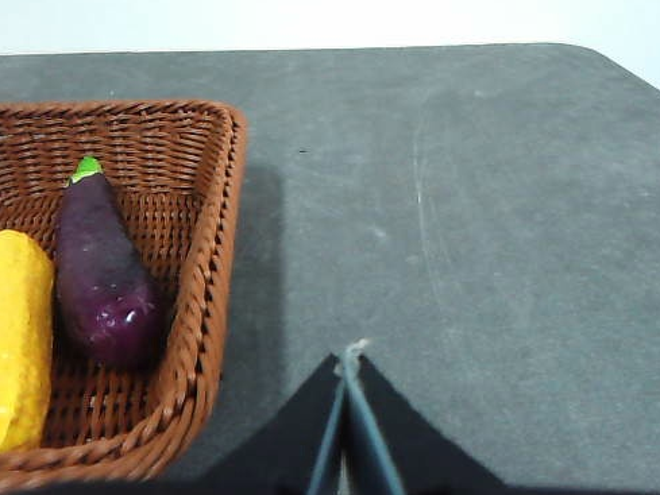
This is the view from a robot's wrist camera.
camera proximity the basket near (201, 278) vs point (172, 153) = basket near (201, 278)
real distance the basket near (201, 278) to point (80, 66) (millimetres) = 502
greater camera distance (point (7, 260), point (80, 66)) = point (80, 66)
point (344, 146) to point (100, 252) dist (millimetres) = 262
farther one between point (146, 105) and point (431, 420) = point (146, 105)
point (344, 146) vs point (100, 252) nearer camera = point (100, 252)
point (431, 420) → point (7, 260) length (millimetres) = 199
